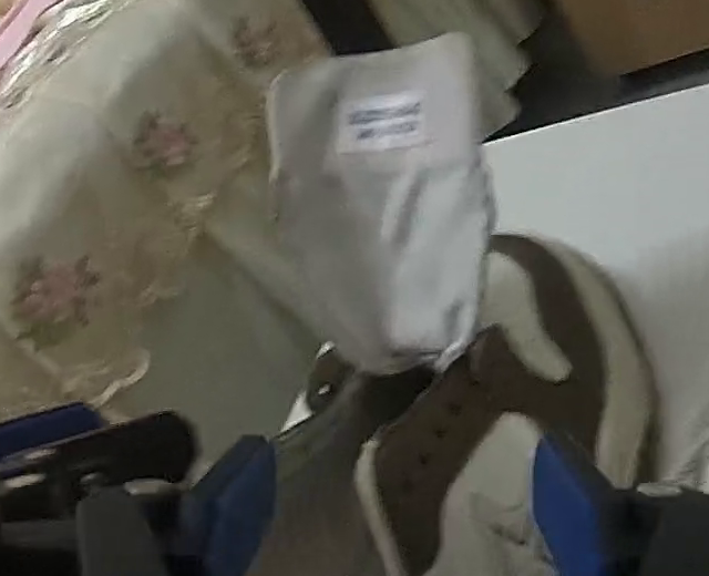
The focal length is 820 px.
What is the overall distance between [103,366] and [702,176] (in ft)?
1.151

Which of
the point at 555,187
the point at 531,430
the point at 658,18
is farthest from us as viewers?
the point at 658,18

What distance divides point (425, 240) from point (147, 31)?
0.438 metres

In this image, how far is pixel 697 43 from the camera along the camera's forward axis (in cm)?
102.7

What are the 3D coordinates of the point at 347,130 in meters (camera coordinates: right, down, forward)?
(-0.003, -0.053, 0.273)

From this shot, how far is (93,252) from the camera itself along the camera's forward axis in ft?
1.674

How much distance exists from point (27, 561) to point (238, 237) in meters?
0.526

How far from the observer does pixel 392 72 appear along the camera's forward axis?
0.869ft

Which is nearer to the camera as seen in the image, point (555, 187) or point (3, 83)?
point (555, 187)

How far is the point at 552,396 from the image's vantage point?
0.854 ft

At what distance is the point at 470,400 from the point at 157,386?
314 mm

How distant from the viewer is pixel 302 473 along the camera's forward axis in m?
0.250

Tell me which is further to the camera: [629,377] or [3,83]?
[3,83]

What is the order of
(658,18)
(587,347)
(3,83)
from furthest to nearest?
(658,18)
(3,83)
(587,347)

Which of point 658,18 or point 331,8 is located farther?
point 658,18

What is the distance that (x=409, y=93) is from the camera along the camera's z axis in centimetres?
26.1

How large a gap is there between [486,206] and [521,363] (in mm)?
56

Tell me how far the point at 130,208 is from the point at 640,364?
0.366 metres

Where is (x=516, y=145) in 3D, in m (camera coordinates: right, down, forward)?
(0.095, -0.084, 0.475)

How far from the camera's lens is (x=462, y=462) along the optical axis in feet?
0.739

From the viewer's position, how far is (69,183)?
51.2 cm

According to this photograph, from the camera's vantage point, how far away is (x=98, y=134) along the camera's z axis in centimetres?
54.1

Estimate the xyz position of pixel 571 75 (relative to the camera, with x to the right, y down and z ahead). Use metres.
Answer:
(0.323, -0.318, 1.183)
